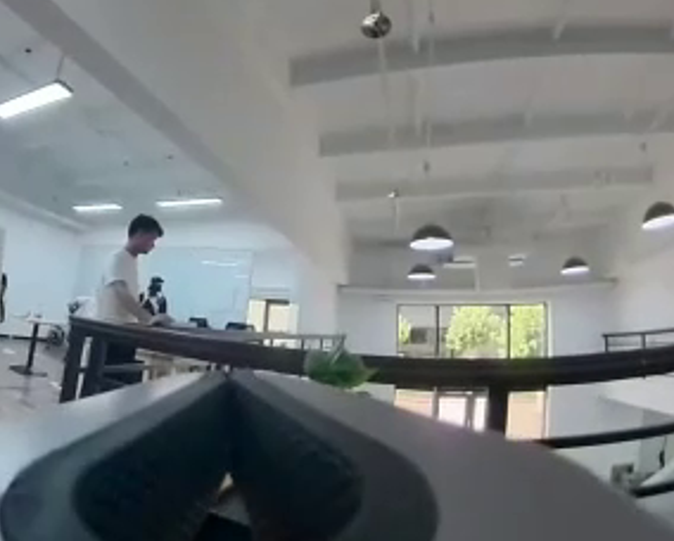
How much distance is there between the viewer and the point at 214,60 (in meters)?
2.054

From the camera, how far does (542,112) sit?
4162 mm

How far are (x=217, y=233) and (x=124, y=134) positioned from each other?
2423 mm

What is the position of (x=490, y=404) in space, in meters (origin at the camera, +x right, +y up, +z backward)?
(0.427, -0.369, -1.010)

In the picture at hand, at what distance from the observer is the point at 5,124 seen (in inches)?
139.10

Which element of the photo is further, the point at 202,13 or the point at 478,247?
the point at 478,247

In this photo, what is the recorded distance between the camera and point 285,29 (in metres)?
2.856

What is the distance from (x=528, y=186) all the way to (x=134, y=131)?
5865 millimetres

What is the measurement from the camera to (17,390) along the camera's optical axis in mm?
2737

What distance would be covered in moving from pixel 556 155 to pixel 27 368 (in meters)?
7.627

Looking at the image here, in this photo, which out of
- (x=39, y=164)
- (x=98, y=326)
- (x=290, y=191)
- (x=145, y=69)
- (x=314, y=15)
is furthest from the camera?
(x=39, y=164)

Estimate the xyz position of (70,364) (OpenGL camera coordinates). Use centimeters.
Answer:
(-105.7, -44.0, -121.5)

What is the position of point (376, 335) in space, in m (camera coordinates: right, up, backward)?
(0.724, -1.186, -6.827)

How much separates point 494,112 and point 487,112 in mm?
88

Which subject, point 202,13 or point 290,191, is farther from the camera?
point 290,191

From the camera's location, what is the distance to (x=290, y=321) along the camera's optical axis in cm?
605.9

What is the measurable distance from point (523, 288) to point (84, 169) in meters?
8.332

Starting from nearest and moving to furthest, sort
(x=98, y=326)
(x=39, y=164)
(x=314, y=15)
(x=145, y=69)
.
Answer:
(x=98, y=326)
(x=145, y=69)
(x=314, y=15)
(x=39, y=164)

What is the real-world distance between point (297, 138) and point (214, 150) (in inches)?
76.64

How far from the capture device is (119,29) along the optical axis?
119.3 centimetres

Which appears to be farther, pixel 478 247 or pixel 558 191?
pixel 478 247

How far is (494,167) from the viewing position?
5262mm

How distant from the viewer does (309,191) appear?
4.473m
